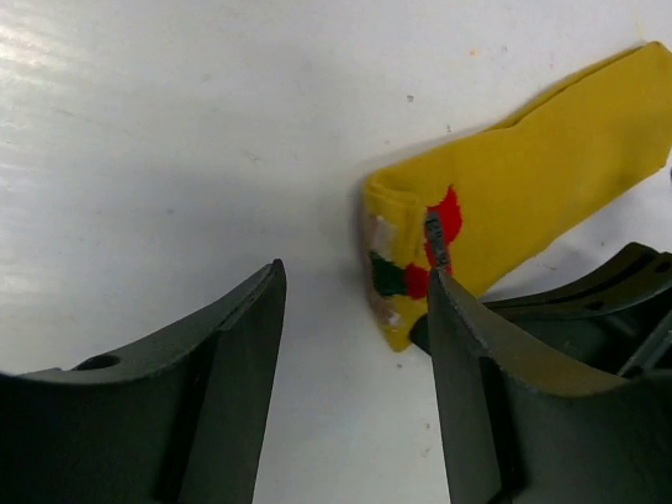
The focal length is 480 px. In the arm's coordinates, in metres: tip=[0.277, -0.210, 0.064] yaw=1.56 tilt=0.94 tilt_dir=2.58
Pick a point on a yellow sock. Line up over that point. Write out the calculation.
Yellow sock: at (504, 189)
Where the gripper would land: (283, 249)
Offset right in the image ≈ 0.113 m
Offset up in the image ≈ 0.022 m
Image right, in the arm's axes = (cos(yaw), sin(yaw)) = (cos(1.56), sin(1.56)) = (0.011, 1.000)
Image up, in the arm's axes = (-sin(yaw), cos(yaw)) = (-1.000, 0.011)
Move = offset right · image right + offset up · image up = 0.113 · (0.011, 1.000) + 0.022 · (-1.000, 0.011) = (-0.021, 0.113) m
Target = tip + move = (0.277, -0.210) + (-0.021, 0.113) = (0.256, -0.097) m
Length of the move = √((-0.021)² + 0.113²) = 0.115 m
Lined up before the move (within 0.02 m)? 0.115 ≥ 0.02, so no
